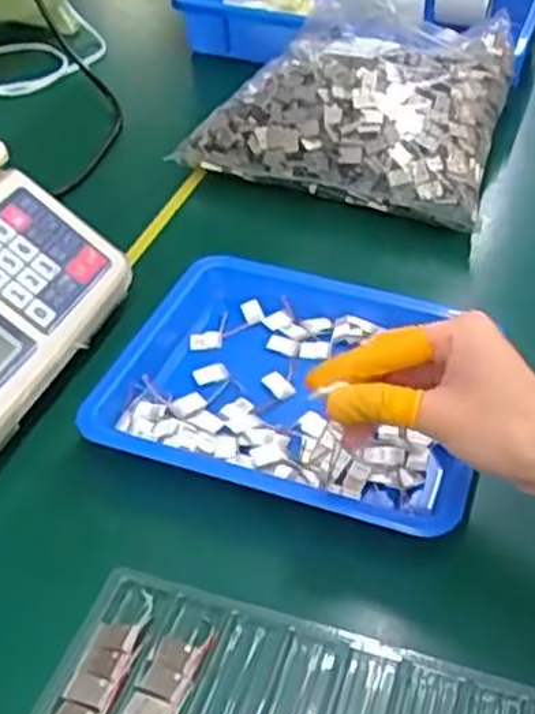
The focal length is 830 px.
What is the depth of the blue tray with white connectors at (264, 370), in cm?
50.2
